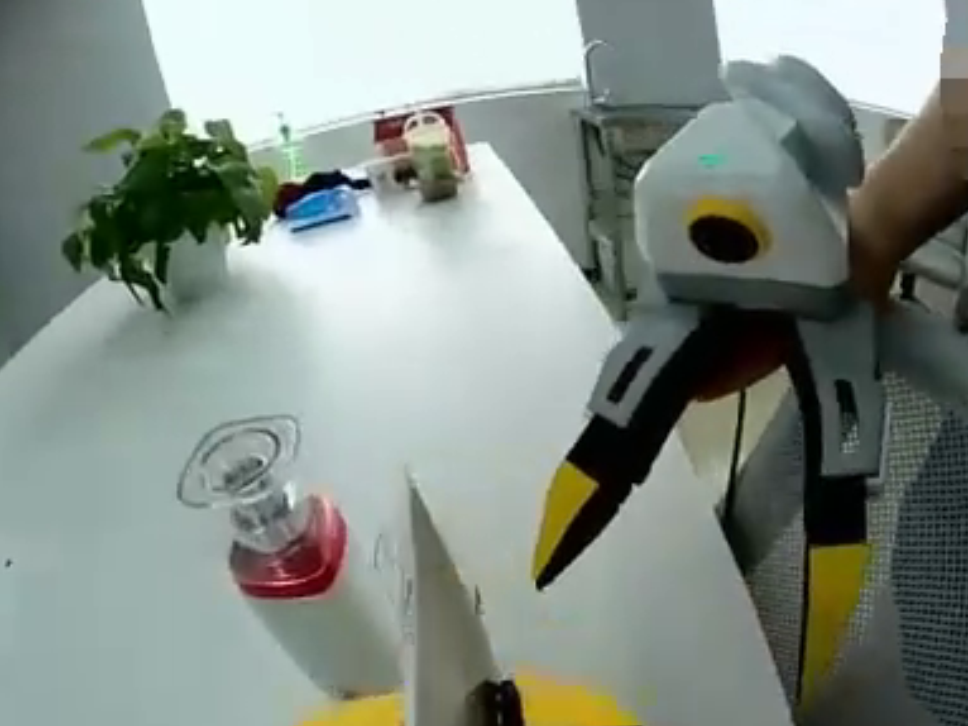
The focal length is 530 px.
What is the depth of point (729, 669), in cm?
22.1
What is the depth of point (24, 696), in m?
0.275
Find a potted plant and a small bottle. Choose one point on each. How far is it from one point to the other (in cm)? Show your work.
Potted plant: at (152, 228), depth: about 71.3 cm
Small bottle: at (299, 567), depth: about 16.6 cm
Offset across the image: about 53.8 cm
Depth offset = 71.3 - 16.6 = 54.7 cm
Total distance = sqrt(offset across the image^2 + depth offset^2) = sqrt(53.8^2 + 54.7^2) = 76.7 cm
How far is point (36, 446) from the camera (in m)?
0.566
